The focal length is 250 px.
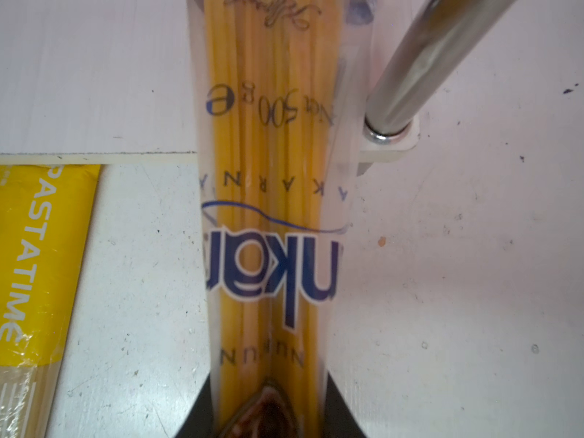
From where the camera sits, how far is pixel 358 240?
0.20 m

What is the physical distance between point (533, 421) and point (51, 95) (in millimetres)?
387

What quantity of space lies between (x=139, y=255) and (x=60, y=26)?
6.30 inches

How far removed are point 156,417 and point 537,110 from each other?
381 millimetres

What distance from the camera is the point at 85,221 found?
0.603 ft

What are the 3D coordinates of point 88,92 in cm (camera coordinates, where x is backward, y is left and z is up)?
(-14.4, 13.1, 7.7)

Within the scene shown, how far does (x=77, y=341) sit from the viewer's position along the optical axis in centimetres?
17.8

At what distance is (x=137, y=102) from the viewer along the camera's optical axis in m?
0.14

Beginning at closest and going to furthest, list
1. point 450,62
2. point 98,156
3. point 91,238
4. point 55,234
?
point 450,62 → point 98,156 → point 55,234 → point 91,238

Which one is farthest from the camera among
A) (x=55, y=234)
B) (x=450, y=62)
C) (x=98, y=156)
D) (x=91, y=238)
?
(x=91, y=238)

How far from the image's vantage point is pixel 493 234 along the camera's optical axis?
211mm

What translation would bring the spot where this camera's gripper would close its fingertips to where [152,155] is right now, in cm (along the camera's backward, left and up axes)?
(-4.8, 7.4, 8.6)

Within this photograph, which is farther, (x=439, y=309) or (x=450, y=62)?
(x=439, y=309)

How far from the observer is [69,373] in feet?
0.57

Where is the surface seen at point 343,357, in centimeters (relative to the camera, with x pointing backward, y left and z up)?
(-19.2, -3.8, -9.8)

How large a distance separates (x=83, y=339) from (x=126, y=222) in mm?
92

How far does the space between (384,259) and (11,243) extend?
28.5cm

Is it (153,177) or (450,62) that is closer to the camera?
(450,62)

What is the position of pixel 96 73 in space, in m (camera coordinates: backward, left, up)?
(-0.146, 0.127, 0.089)

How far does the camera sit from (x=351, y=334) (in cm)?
19.5

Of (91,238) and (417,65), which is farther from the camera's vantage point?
(91,238)

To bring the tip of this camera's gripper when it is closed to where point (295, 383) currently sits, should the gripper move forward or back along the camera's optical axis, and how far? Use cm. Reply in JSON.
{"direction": "back", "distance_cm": 3.0}

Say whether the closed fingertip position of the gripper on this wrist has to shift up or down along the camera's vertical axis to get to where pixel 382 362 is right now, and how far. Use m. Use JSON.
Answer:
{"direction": "down", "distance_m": 0.051}

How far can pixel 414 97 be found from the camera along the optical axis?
0.12m

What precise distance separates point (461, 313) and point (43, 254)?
1.035ft

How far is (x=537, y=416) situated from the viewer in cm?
19.2

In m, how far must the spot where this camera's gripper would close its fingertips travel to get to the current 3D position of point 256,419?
0.03
